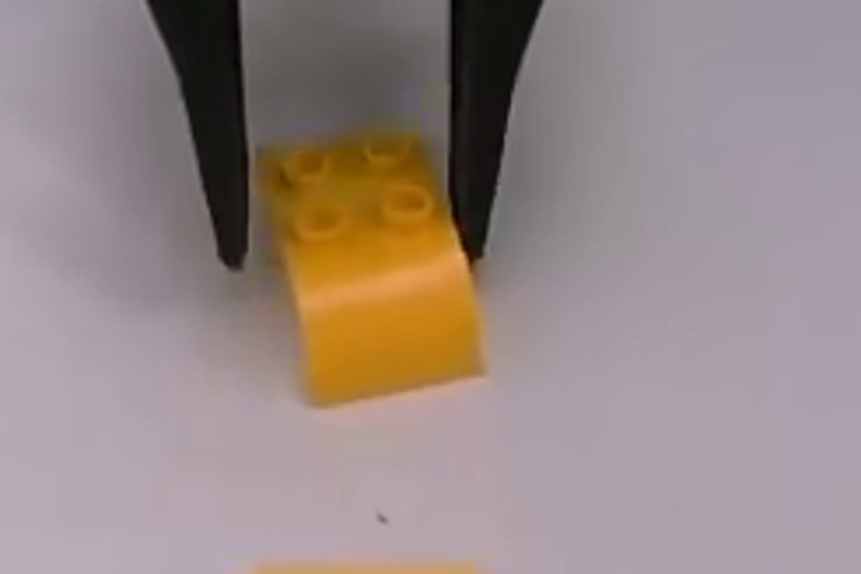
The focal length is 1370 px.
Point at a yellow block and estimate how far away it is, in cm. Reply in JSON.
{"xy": [372, 246], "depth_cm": 24.5}
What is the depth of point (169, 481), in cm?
24.4
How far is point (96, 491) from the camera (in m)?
0.244
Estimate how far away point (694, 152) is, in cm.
28.6
